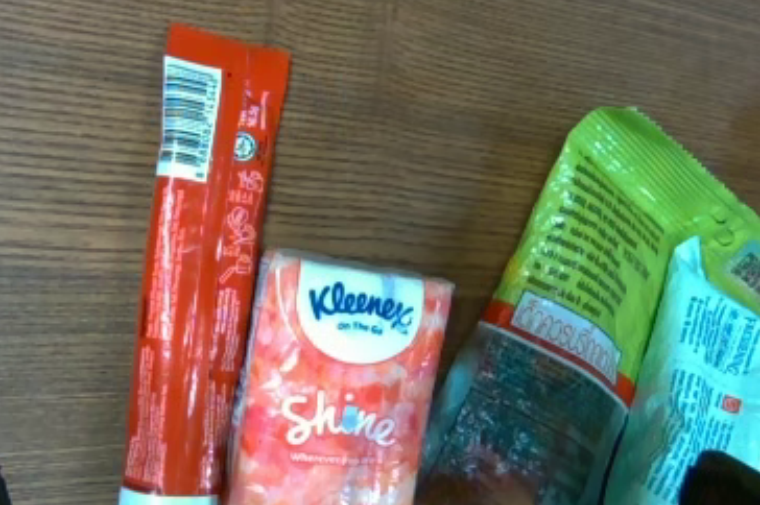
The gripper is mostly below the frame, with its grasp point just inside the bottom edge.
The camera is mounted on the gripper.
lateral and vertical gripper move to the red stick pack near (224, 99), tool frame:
3.4 cm left, 2.7 cm up.
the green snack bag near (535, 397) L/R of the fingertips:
Right.
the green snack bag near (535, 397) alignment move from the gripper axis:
5.8 cm right, 5.9 cm down.
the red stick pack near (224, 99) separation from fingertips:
12.3 cm.
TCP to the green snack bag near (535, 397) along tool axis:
9.5 cm.
